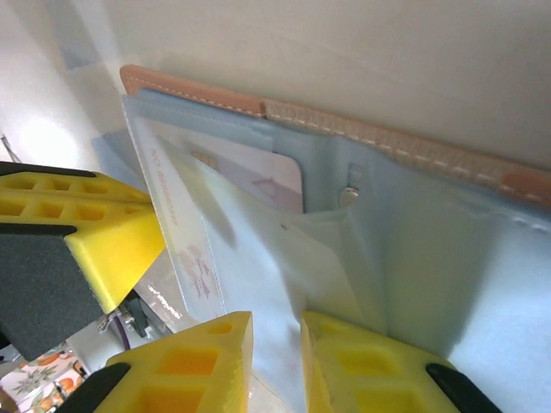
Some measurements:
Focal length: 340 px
Which way along the left-right axis of the frame is the hand from the holder located at (413, 224)?
Answer:
Left
down or up in the image to bring the gripper closer to the pale card located at (258, 172)?
Answer:
Up
If the holder located at (413, 224) were picked up and set down at the pale card located at (258, 172), which way would it have moved across the image: left or right?
Answer:
Left
